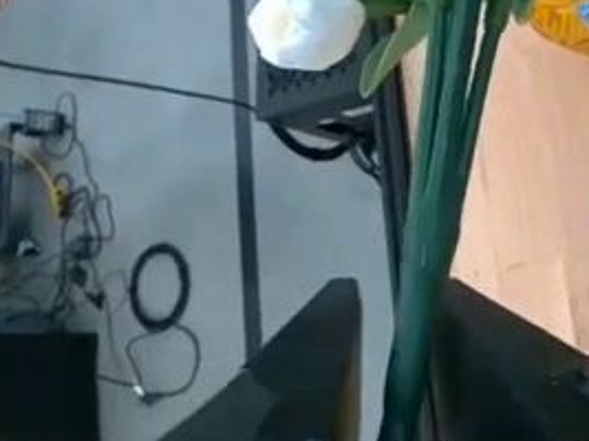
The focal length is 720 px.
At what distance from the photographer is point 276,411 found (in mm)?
65

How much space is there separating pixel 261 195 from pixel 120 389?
0.94 m

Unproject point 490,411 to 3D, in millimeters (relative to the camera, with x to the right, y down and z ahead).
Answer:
(23, 22, 81)

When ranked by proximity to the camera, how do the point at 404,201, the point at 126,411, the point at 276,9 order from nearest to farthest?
1. the point at 276,9
2. the point at 404,201
3. the point at 126,411

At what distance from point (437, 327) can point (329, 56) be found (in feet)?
0.55

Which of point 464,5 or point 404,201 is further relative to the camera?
point 404,201

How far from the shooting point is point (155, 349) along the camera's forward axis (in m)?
2.45

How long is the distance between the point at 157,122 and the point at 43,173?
88.5cm

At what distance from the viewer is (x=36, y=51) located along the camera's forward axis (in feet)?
11.25

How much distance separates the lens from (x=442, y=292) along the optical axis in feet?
0.32

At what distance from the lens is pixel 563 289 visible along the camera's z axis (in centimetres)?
47.1

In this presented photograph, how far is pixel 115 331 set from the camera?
2649 millimetres

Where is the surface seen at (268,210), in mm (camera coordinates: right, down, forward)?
(-74, -31, 2118)

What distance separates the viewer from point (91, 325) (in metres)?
2.77

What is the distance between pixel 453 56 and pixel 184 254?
2340 millimetres

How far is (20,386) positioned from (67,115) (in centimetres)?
120.9

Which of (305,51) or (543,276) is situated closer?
(305,51)

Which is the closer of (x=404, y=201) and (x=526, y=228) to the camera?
(x=526, y=228)

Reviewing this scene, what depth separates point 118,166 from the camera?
9.119 feet

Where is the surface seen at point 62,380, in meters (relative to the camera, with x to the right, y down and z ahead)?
(-0.810, 0.561, 2.590)

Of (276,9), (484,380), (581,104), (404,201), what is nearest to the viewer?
(484,380)

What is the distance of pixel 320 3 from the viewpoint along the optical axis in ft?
0.78

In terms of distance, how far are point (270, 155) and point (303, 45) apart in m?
1.90
